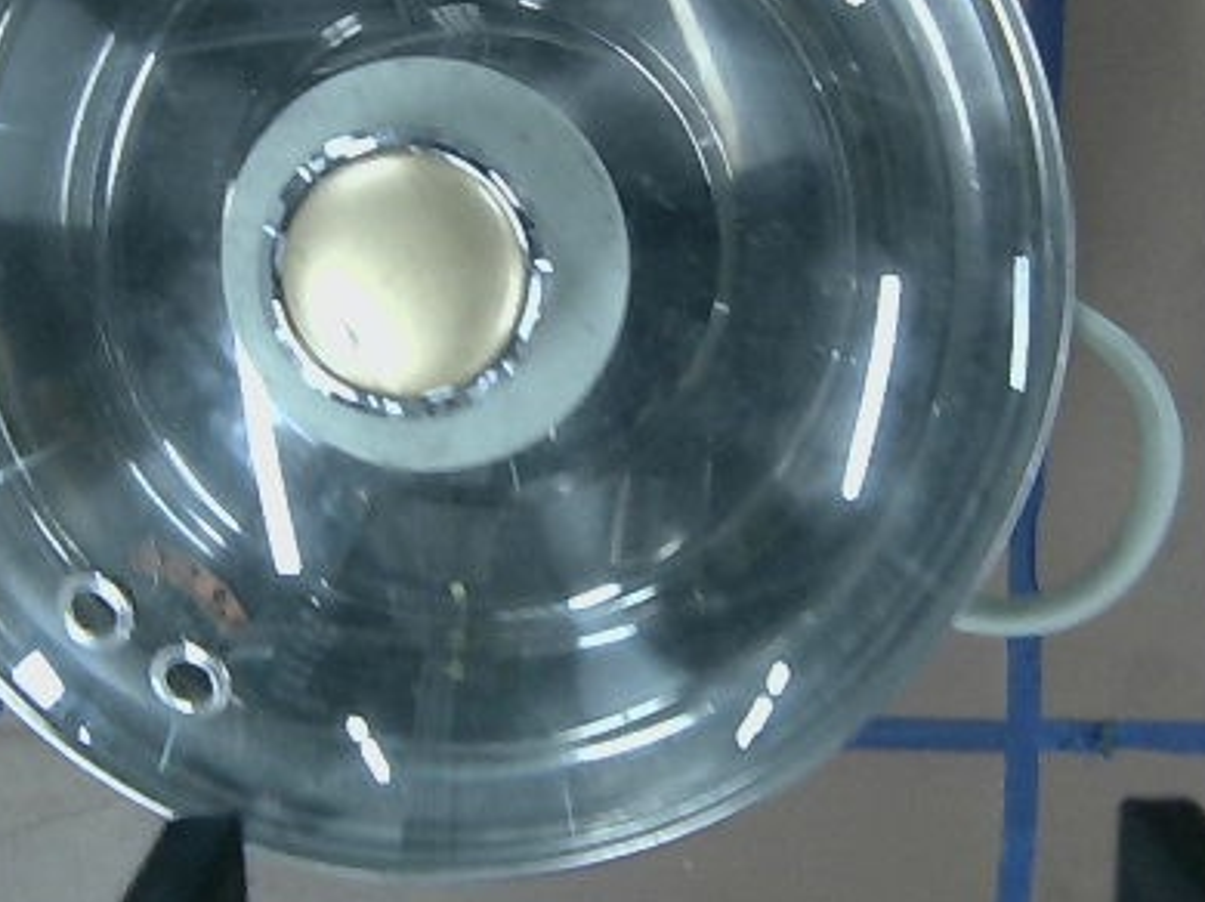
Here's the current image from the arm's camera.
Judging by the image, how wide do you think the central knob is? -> roughly 3.8 cm
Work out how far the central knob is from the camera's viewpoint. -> It's about 21.8 cm away.
